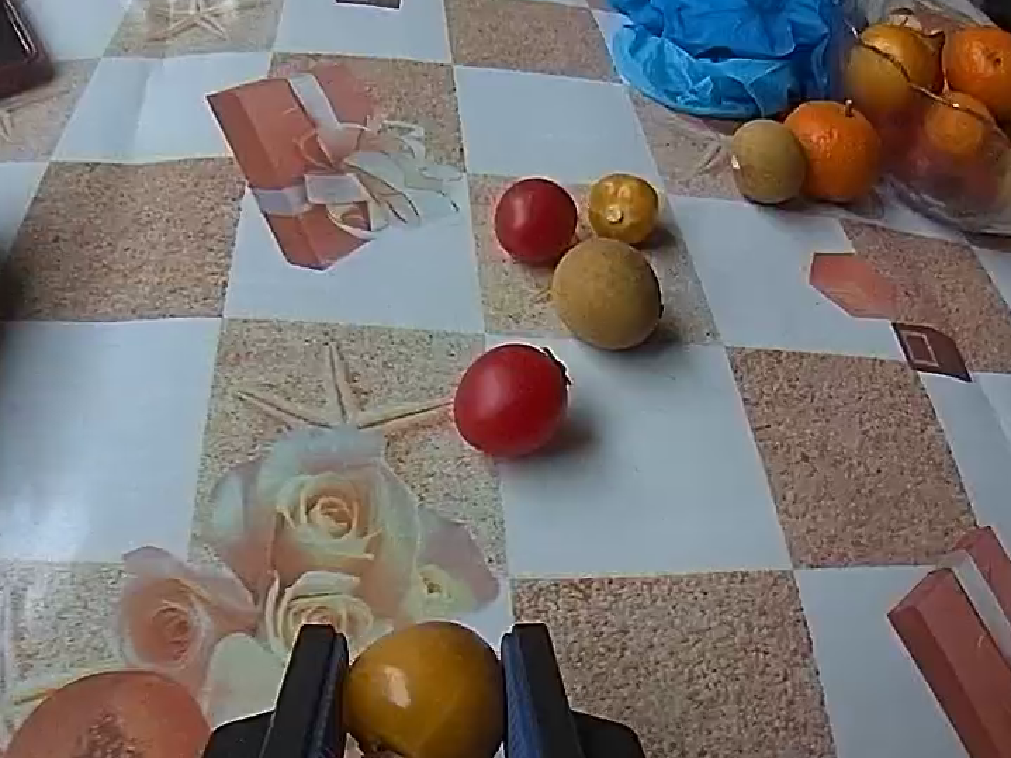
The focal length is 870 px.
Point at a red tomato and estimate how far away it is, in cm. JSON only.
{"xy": [512, 400], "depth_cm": 17.7}
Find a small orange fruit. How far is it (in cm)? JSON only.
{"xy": [622, 207], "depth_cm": 22.8}
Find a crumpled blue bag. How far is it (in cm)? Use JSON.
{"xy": [720, 24], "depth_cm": 28.5}
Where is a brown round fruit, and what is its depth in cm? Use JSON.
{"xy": [608, 294], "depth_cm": 19.6}
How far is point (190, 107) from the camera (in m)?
0.258
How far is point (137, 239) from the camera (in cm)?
21.9
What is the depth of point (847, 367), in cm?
21.9
